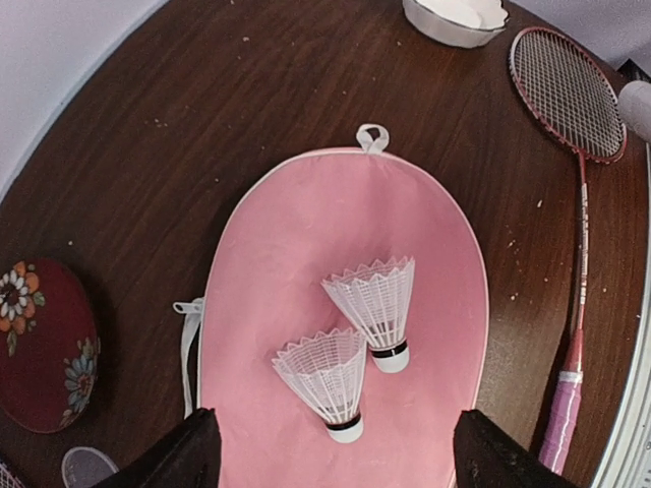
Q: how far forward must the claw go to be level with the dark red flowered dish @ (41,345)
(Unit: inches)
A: 4.0
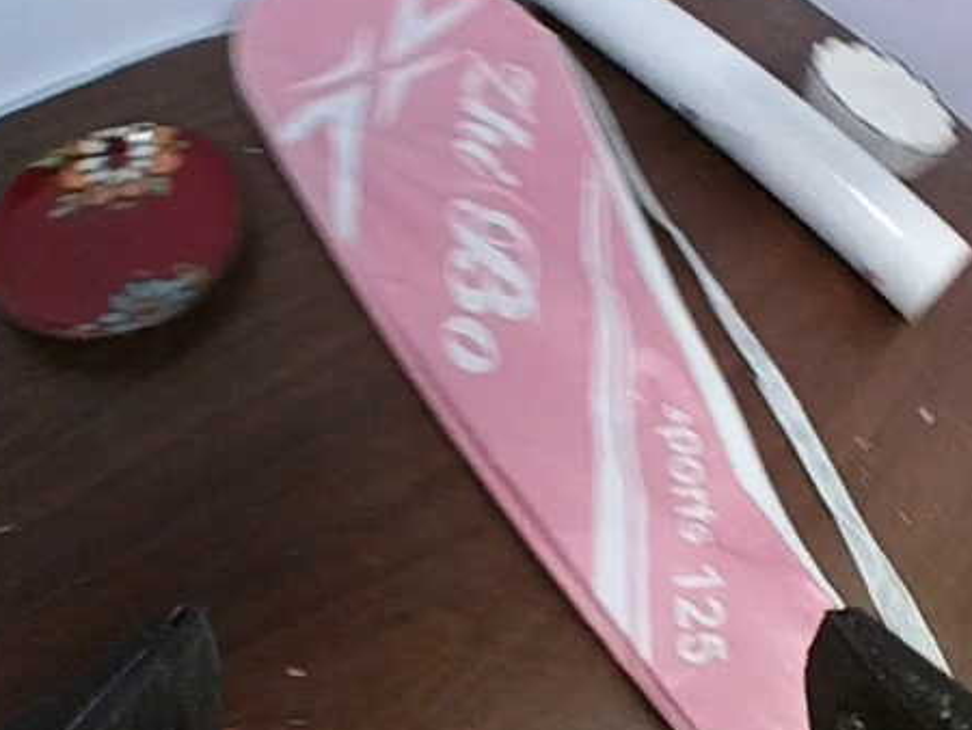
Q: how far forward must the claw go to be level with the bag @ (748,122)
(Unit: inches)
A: 16.1
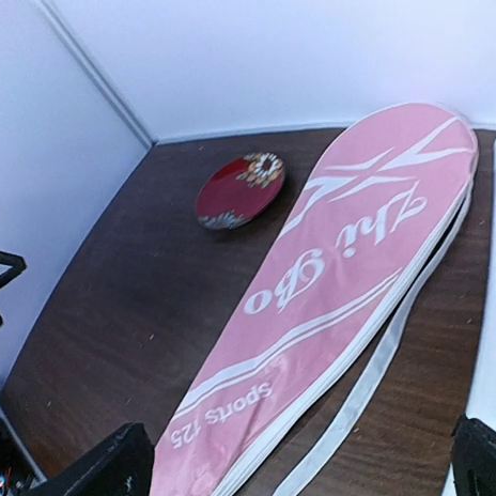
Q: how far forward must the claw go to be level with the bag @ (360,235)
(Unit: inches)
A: 12.4
